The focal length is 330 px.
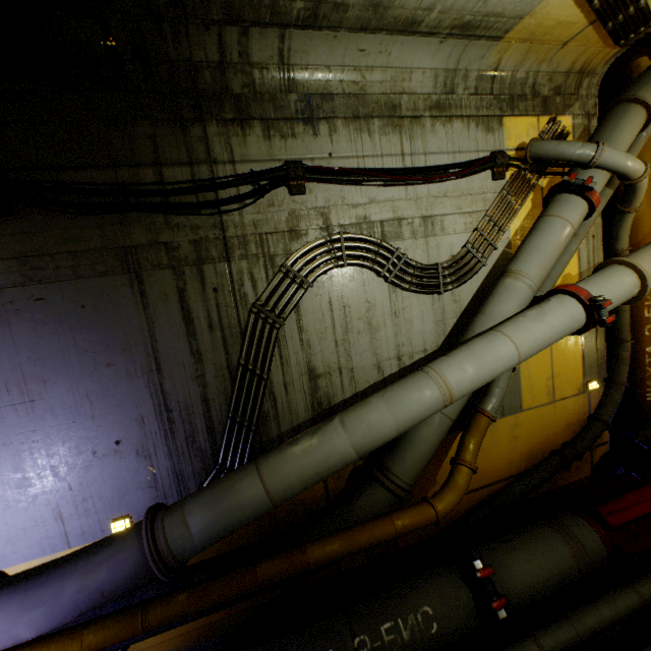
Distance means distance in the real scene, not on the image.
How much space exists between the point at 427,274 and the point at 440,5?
2870 millimetres

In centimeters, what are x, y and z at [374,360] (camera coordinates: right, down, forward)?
(68, 48, 449)

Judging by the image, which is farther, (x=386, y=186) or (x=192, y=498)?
(x=386, y=186)

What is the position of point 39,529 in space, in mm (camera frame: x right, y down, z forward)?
(-3139, 2236, 3568)

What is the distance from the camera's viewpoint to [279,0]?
10.1 feet

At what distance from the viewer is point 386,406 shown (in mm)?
3299

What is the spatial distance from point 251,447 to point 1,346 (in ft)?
9.26

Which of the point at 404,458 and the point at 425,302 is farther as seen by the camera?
the point at 425,302

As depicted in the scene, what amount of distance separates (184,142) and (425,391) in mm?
3771

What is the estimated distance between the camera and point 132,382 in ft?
12.1

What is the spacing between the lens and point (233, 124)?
3.74 meters

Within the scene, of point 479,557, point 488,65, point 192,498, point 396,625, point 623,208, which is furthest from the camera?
point 623,208

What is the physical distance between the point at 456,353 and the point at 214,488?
2.84m

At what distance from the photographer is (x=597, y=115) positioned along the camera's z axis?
5176mm

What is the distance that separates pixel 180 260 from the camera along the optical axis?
3719 mm

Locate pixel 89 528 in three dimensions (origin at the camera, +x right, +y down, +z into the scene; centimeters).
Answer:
(-269, 231, 370)

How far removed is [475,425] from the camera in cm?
420

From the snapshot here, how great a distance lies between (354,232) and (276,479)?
3034 mm

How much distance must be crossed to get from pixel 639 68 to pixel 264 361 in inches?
282

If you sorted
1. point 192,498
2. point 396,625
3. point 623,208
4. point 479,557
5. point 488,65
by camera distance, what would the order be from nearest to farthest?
point 192,498 < point 396,625 < point 479,557 < point 488,65 < point 623,208

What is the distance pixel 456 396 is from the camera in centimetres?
345

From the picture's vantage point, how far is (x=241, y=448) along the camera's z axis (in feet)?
13.1
